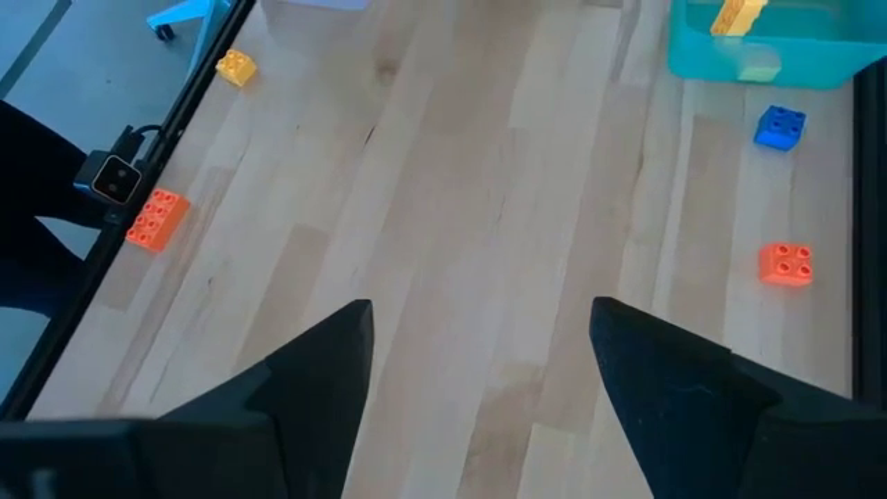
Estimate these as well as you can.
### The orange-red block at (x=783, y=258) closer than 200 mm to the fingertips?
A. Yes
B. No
B

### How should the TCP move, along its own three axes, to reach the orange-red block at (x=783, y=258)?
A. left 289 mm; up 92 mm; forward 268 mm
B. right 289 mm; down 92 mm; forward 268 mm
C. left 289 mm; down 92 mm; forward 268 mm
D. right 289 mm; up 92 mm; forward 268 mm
B

